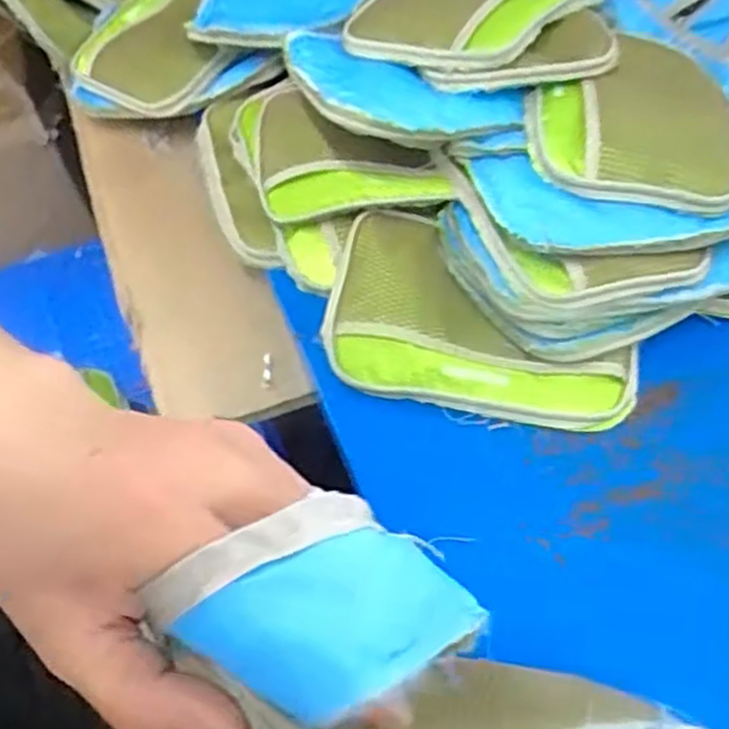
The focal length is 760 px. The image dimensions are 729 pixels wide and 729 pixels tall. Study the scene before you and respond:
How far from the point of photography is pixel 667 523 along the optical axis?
15.54 inches

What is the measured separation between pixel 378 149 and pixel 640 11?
0.951 feet

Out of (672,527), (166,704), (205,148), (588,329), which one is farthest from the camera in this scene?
(205,148)

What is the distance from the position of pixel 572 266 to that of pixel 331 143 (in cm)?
18.4

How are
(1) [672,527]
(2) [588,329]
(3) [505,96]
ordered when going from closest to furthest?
(1) [672,527] < (2) [588,329] < (3) [505,96]

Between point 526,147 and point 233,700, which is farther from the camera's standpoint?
point 526,147

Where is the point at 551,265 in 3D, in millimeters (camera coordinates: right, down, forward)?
(109, -57, 432)

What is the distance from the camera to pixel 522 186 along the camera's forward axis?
17.85 inches

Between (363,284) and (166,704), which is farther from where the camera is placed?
(363,284)

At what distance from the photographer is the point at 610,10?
1.869ft

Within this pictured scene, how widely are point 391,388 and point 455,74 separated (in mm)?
201

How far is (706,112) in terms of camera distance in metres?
0.512

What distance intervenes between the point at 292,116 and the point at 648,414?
12.26 inches

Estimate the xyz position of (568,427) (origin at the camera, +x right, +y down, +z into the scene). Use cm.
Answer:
(12.1, 3.7, 43.6)

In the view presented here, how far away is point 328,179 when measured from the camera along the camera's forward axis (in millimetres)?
494

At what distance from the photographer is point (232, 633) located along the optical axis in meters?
0.185

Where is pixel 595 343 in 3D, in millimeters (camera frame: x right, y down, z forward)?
(137, -12, 437)

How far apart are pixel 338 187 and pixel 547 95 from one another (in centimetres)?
14.5

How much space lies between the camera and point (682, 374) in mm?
458

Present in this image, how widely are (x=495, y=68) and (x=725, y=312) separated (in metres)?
0.215

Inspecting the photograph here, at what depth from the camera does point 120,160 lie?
0.656 metres

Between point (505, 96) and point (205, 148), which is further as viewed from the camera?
point (205, 148)

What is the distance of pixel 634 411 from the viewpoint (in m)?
0.444
